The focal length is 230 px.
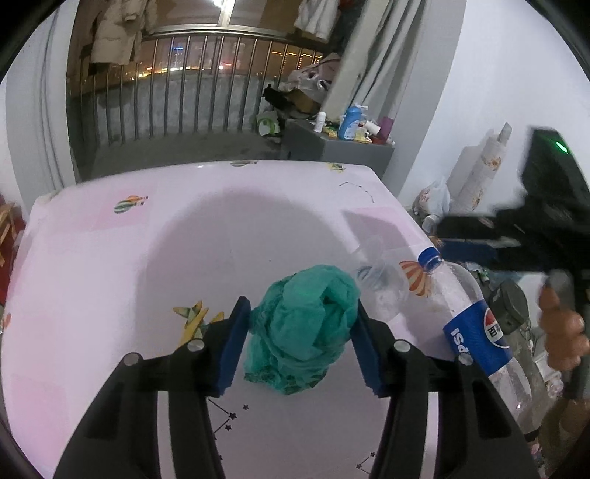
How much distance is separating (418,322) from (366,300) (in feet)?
0.223

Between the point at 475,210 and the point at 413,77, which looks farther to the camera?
the point at 475,210

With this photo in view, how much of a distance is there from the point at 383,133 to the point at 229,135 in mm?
1358

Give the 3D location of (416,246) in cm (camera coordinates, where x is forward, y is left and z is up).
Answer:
(31.4, -18.6, 0.1)

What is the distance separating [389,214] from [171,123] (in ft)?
6.895

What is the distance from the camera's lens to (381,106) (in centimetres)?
118.5

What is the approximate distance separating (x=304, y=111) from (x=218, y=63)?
101.4 cm

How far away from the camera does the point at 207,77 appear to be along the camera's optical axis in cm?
145.8

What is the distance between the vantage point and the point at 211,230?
0.247 m

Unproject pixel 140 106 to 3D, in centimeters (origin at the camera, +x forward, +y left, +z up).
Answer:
(135.4, 137.3, 124.9)

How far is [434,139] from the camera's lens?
3.401 feet

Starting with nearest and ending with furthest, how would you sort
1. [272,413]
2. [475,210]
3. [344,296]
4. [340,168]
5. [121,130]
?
[344,296] < [272,413] < [340,168] < [475,210] < [121,130]

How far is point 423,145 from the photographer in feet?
3.421

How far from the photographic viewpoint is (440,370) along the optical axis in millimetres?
63

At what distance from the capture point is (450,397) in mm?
51

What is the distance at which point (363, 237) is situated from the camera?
0.976ft

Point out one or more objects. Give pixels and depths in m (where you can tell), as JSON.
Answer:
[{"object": "blue-labelled Pepsi bottle", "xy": [475, 332], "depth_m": 0.157}, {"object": "clear crushed plastic cup", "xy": [382, 287]}, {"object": "crumpled thin green plastic bag", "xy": [304, 328], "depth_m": 0.093}, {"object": "pink printed tablecloth", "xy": [111, 277], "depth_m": 0.170}]

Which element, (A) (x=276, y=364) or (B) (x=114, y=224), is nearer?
(A) (x=276, y=364)
